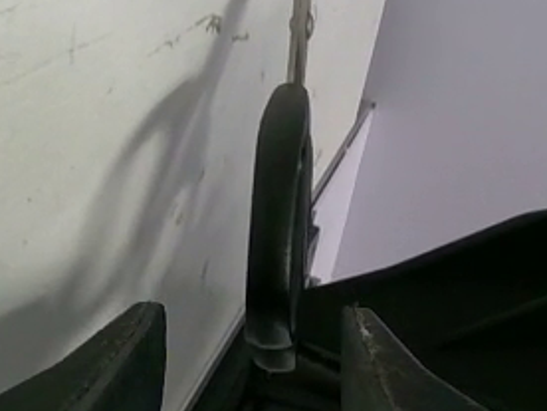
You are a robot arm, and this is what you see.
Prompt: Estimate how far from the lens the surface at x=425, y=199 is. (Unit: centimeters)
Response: 65.2 centimeters.

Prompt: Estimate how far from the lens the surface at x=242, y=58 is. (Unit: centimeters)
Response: 23.2 centimeters.

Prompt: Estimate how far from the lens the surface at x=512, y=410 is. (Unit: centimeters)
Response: 17.6 centimeters.

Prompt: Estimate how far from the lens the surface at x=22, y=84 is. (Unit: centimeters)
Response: 12.0 centimeters.

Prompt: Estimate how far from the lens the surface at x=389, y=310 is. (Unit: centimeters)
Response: 19.9 centimeters.

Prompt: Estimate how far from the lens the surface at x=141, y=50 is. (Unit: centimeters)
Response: 15.9 centimeters.

